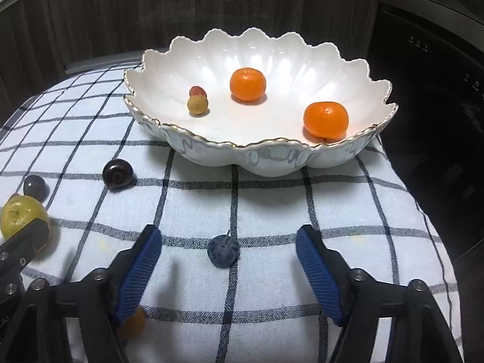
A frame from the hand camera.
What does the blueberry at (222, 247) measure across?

0.8 in

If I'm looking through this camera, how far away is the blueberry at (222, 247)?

5.6 in

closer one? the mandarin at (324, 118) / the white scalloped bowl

the white scalloped bowl

